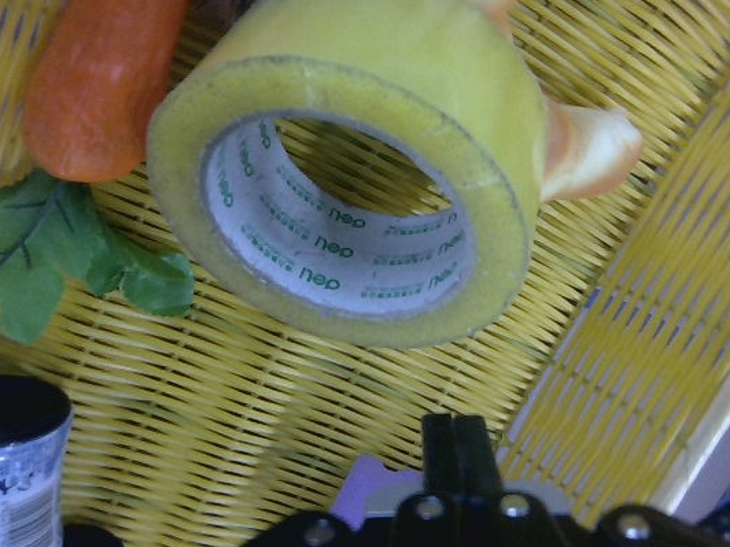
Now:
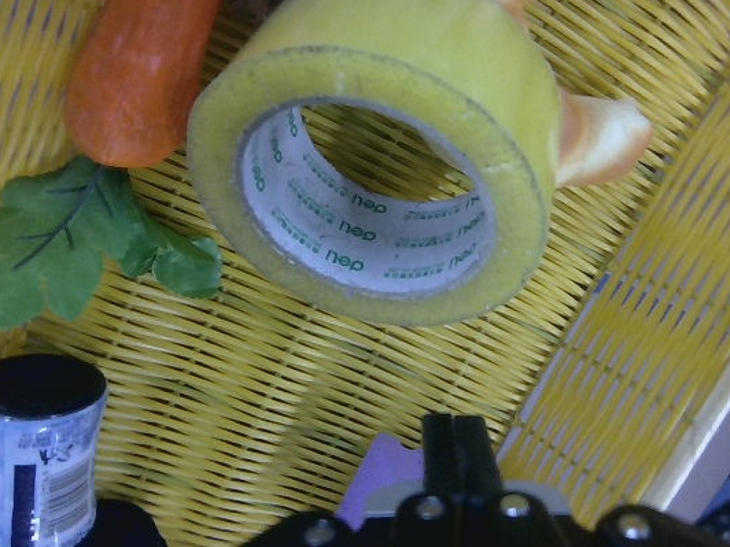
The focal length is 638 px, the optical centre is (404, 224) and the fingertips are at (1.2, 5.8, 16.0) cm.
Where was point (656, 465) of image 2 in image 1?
[648, 489]
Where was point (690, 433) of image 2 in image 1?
[684, 456]
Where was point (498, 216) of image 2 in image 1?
[477, 237]
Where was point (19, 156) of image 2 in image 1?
out of view
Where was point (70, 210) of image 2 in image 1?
[28, 226]
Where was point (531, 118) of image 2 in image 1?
[512, 133]
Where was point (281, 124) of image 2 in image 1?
[251, 136]
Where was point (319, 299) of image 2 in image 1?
[293, 319]
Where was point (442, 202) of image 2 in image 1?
[424, 216]
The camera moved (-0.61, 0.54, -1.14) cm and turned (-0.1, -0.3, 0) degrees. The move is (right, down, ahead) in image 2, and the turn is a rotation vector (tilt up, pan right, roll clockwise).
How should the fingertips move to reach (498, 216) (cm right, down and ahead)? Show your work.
In image 1: (477, 237)
Lens distortion: small
Without the rotation = (477, 237) rotated by (0.1, 0.3, 0) degrees = (480, 236)
Shift in y = 236 - 216 = 20 px
Pixels from centre = 236 - 224 = 12 px
Depth = (focal length * move down - pixels from centre * move ahead) / shift = (638 * 0.54 - 12 * (-1.14)) / 20 = (344.52 - (-13.68)) / 20 = 358.2 / 20 = 17.9 cm
Right of the camera = (x - centre x) * depth / focal length = (498 - 404) * 17.9 / 638 = 2.6 cm
Down from the camera = (y - centre y) * depth / focal length = (216 - 224) * 17.9 / 638 = -0.2 cm
Offset = (right, down, depth) - fingertips = (2.6, -0.2, 17.9) - (1.2, 5.8, 16.0) = (1.4, -6.0, 1.9) cm
Is that point where the fingertips would close? no
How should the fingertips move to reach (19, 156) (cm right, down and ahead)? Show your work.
In image 1: out of view, so can't triangulate
Depth: about 21.4 cm
Right of the camera = (x - centre x) * depth / focal length = (19 - 404) * 21.4 / 638 = -12.9 cm
Down from the camera = (y - centre y) * depth / focal length = (156 - 224) * 21.4 / 638 = -2.3 cm
Offset = (right, down, depth) - fingertips = (-12.9, -2.3, 21.4) - (1.2, 5.8, 16.0) = (-14.1, -8.1, 5.4) cm
Is that point where the fingertips would close? no
